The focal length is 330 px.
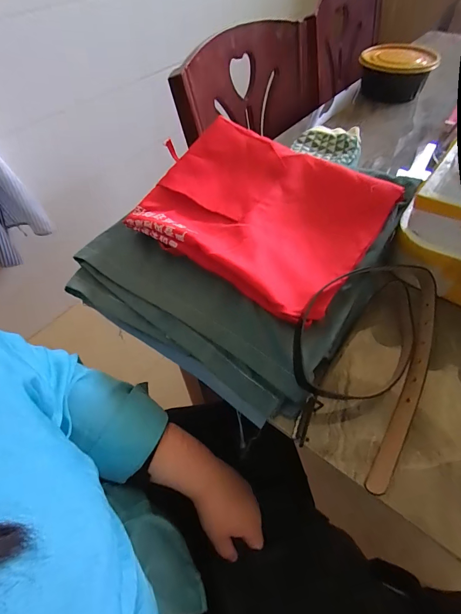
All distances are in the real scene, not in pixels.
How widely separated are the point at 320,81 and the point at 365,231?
0.752 m

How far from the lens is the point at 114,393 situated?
38.5 cm

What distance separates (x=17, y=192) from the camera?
3.406ft

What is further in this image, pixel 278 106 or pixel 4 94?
pixel 4 94

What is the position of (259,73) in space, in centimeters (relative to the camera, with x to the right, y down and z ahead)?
(6.7, -53.1, 75.4)

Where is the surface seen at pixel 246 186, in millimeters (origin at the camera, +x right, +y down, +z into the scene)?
(24, -174, 479)

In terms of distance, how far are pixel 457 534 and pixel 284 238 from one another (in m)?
0.338

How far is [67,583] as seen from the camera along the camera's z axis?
0.160 m

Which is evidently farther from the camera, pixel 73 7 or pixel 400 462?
pixel 73 7

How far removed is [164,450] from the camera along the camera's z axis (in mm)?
383

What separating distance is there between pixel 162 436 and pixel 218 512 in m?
0.116

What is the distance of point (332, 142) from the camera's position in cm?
64.7

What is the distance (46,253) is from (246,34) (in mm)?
1077

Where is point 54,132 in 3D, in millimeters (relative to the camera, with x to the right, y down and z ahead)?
(-620, -616, 1168)

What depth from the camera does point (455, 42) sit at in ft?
3.591

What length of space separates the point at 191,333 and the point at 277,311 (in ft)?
0.345

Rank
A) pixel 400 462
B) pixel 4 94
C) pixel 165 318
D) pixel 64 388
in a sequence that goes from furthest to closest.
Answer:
pixel 4 94
pixel 165 318
pixel 64 388
pixel 400 462

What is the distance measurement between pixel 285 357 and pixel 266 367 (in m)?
0.023

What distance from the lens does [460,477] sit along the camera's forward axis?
30.3cm

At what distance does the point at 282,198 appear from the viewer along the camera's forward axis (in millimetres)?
476

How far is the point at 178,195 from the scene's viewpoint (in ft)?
1.587

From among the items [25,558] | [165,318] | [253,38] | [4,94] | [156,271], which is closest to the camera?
[25,558]
